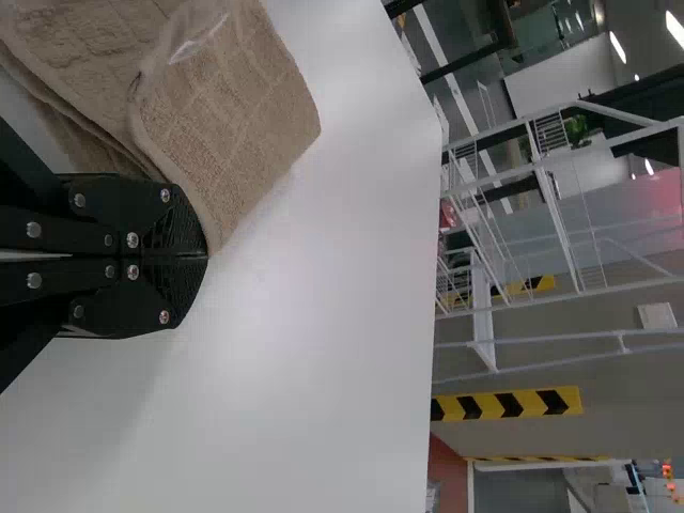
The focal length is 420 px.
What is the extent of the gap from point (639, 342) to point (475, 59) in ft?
4.559

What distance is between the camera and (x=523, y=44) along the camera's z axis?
9.899 meters

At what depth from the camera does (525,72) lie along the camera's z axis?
10361 millimetres

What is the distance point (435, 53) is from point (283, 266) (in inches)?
203.44

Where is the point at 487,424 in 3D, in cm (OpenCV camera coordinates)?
(71.0, 86.3, 211.0)

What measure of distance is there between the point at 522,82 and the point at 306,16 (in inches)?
455.49

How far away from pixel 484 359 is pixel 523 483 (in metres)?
2.501

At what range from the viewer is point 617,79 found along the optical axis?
28.469ft

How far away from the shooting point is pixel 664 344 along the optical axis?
1.655 metres

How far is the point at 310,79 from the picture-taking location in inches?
16.01

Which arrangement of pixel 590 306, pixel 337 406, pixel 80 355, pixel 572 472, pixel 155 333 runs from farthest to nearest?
pixel 572 472, pixel 590 306, pixel 337 406, pixel 155 333, pixel 80 355

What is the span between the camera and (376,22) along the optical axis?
627mm

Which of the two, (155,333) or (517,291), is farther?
(517,291)

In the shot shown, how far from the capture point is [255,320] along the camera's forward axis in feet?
0.871

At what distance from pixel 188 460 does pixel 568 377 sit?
2.007 meters

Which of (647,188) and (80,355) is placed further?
(647,188)

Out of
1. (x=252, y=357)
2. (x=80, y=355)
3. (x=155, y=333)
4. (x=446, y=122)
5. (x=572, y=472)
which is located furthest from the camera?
(x=572, y=472)

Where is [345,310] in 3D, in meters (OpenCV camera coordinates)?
(-0.001, 0.048, 0.356)

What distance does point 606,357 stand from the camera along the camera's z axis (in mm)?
1742

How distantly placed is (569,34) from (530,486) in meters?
9.535

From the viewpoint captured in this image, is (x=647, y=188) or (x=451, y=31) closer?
(x=647, y=188)

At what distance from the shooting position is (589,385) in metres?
1.794

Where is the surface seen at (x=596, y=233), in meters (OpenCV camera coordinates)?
(1.272, -0.105, 2.128)
